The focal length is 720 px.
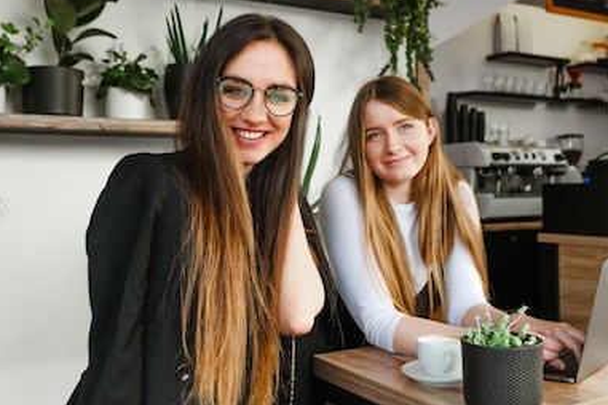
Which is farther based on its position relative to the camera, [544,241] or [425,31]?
[425,31]

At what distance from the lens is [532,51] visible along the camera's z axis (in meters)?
5.53

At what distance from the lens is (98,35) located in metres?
2.57

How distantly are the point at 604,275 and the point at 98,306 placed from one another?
75cm

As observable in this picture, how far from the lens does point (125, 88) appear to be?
252 centimetres

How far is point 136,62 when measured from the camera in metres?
2.54

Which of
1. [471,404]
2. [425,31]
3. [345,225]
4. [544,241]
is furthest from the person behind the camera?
[425,31]

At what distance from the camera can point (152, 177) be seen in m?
1.14

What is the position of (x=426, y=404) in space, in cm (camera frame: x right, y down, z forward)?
(17, 28, 102)

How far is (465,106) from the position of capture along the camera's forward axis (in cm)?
496

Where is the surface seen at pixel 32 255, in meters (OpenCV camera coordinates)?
(-0.94, 0.18, 2.58)

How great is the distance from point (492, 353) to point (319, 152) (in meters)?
2.22

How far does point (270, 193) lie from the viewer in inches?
52.0

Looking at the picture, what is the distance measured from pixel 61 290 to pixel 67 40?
88cm

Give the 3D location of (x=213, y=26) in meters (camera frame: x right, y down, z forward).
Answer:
(-0.36, -0.71, 2.87)

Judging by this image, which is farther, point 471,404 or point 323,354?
point 323,354

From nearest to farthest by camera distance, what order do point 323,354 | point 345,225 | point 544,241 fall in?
point 323,354 → point 345,225 → point 544,241

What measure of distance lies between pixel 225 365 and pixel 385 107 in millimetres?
826

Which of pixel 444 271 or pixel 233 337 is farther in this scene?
pixel 444 271

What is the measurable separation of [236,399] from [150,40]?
6.23 feet

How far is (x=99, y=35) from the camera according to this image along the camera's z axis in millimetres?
2575

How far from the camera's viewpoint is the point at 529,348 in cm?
96

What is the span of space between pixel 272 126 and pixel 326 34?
198 cm
